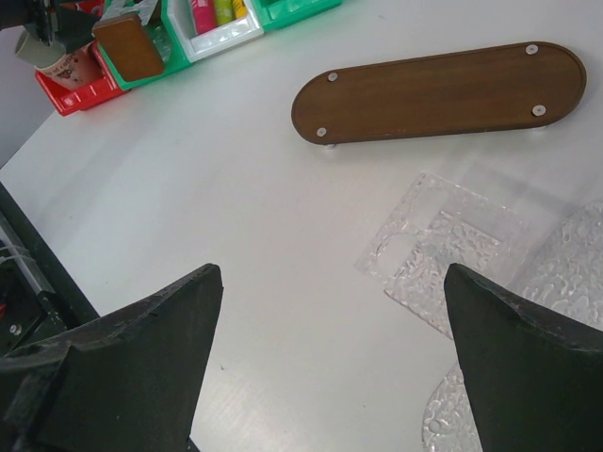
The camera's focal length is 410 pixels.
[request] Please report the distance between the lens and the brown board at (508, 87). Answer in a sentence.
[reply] It's about 40.3cm away.
